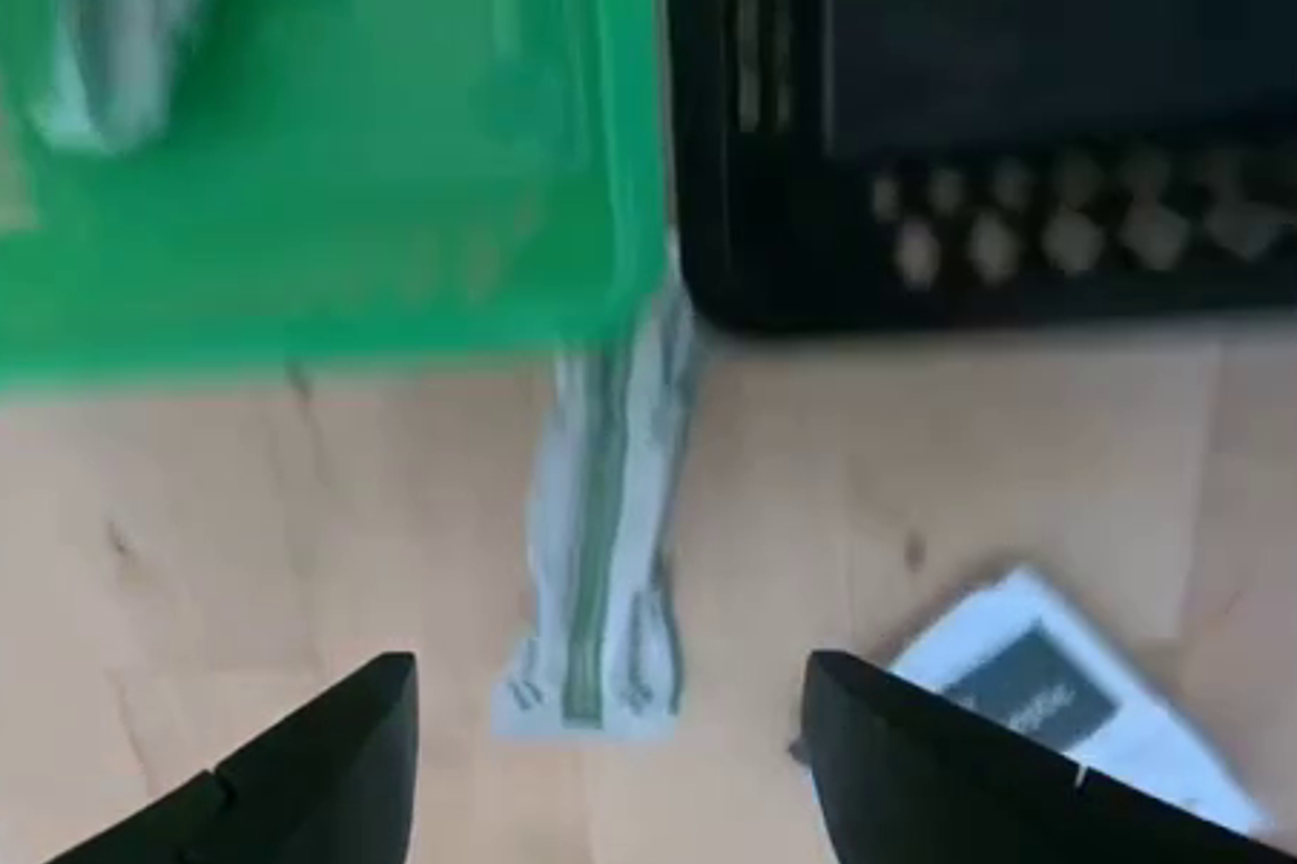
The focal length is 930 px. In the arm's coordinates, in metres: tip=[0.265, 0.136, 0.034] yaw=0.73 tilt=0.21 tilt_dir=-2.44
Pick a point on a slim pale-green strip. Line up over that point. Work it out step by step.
Slim pale-green strip: pixel (598, 555)
Spot straight below the gripper: (639, 557)
Offset right in the picture ≈ -0.007 m
Offset up in the picture ≈ 0.000 m
Picture right, in the arm's axes = (cos(yaw), sin(yaw)) = (cos(0.73), sin(0.73)) = (0.745, 0.667)
Picture up, in the arm's axes = (-sin(yaw), cos(yaw)) = (-0.667, 0.745)
Move = offset right × picture right + offset up × picture up = -0.007 × (0.745, 0.667) + 0.000 × (-0.667, 0.745) = (-0.005, -0.005) m
Goal = tip + move = (0.265, 0.136) + (-0.005, -0.005) = (0.260, 0.131) m
Length of the move = √((-0.005)² + (-0.005)²) = 0.007 m
Lined up before moving (within 0.02 m)? 0.007 < 0.02, so yes
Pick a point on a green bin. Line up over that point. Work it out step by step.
Green bin: pixel (101, 64)
Spot straight below the gripper: (639, 557)
Offset right in the picture ≈ -0.073 m
Offset up in the picture ≈ 0.072 m
Picture right, in the arm's axes = (cos(yaw), sin(yaw)) = (cos(0.73), sin(0.73)) = (0.745, 0.667)
Picture up, in the arm's axes = (-sin(yaw), cos(yaw)) = (-0.667, 0.745)
Move = offset right × picture right + offset up × picture up = -0.073 × (0.745, 0.667) + 0.072 × (-0.667, 0.745) = (-0.102, 0.005) m
Goal = tip + move = (0.265, 0.136) + (-0.102, 0.005) = (0.163, 0.141) m
Length of the move = √((-0.102)² + 0.005²) = 0.102 m
Lined up before moving (within 0.02 m)? 0.102 ≥ 0.02, so no
